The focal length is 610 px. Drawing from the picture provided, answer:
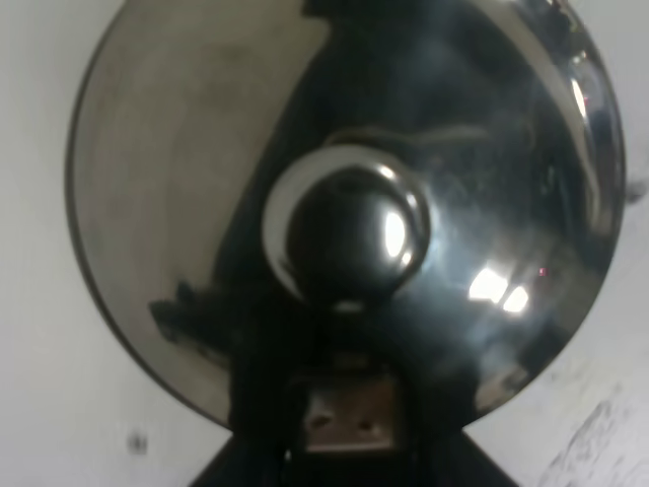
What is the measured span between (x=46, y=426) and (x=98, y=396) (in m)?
0.036

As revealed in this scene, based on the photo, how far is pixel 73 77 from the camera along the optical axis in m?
0.310

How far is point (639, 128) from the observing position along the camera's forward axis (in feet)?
0.847

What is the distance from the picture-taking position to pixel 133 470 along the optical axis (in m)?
0.320

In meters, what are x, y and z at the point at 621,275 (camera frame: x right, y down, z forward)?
(0.127, 0.015, 0.265)

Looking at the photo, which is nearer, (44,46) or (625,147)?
(625,147)

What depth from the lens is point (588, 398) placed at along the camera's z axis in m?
0.274

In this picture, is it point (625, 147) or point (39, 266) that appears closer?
point (625, 147)

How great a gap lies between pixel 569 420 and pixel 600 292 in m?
0.059

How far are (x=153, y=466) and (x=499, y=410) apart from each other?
174 millimetres

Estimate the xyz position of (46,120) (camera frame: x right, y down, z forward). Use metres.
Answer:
(-0.140, -0.061, 0.315)

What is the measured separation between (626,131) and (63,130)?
0.860 ft

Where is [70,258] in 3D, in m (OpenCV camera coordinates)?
(-0.129, 0.009, 0.318)

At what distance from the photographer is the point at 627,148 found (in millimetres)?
259

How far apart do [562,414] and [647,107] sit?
0.136m

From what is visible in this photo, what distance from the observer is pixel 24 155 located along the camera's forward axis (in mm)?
319

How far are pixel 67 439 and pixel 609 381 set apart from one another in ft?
0.880

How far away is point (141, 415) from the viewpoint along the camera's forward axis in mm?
317

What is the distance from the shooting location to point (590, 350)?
0.272 meters

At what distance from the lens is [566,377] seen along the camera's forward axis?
0.901ft

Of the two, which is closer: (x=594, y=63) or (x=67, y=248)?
(x=594, y=63)
